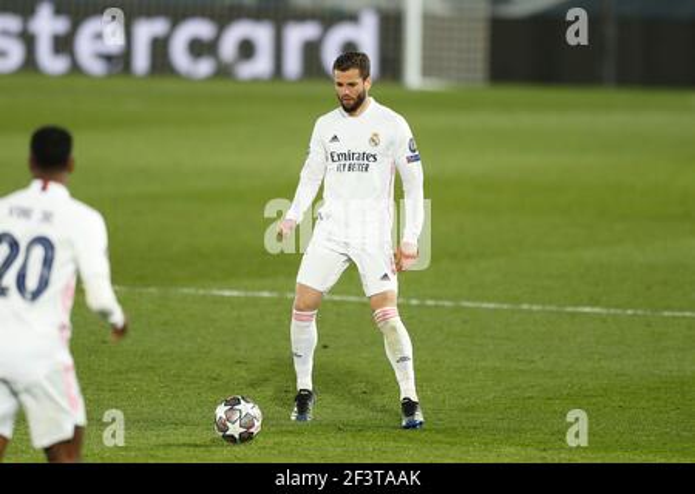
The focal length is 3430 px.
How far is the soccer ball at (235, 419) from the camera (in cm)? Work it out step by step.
Edges: (214, 419), (262, 419)
True size ≈ 28.3 cm
Apparent size = 262 - 214 = 48 px
Depth = focal length * true size / apparent size = 3430 * 28.3 / 48 = 2022.3 cm
